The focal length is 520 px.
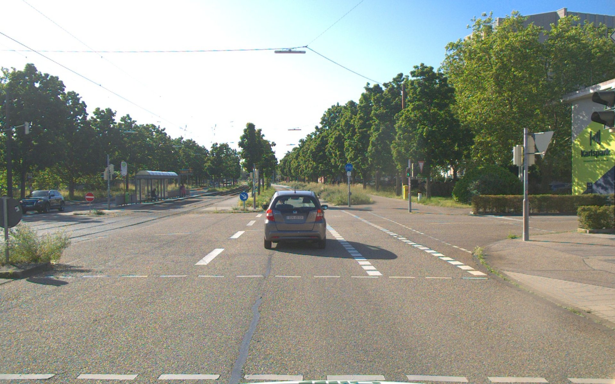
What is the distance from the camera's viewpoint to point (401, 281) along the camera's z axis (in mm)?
9134

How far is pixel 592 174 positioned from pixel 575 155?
225cm

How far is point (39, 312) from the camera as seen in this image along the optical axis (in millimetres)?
6668

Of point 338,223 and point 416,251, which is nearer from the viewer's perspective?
point 416,251

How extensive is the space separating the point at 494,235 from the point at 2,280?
1462 centimetres

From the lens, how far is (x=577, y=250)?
1287cm

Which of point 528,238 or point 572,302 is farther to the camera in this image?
point 528,238

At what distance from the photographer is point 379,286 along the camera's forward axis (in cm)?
865

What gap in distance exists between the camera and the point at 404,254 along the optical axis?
503 inches

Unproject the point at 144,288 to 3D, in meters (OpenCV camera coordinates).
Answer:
(-2.73, 1.55, 8.42)

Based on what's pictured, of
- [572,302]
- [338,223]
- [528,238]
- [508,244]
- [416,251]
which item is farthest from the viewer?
[338,223]

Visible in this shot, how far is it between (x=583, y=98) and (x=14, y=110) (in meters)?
54.7

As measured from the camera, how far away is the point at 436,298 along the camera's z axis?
304 inches

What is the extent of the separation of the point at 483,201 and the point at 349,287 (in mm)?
25201

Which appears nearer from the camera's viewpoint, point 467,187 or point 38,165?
point 467,187

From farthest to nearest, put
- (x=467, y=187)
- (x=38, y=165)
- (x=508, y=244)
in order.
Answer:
(x=38, y=165), (x=467, y=187), (x=508, y=244)

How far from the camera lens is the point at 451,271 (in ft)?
33.7

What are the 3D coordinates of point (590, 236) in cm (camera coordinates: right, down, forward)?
(905, 149, 1682)

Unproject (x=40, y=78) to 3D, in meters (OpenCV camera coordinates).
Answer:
(-29.72, -11.46, 56.51)

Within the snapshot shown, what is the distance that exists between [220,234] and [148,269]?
8.49 metres

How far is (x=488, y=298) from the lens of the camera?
788 cm

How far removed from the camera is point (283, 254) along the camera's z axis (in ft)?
41.7

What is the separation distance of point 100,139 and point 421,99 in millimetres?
53514
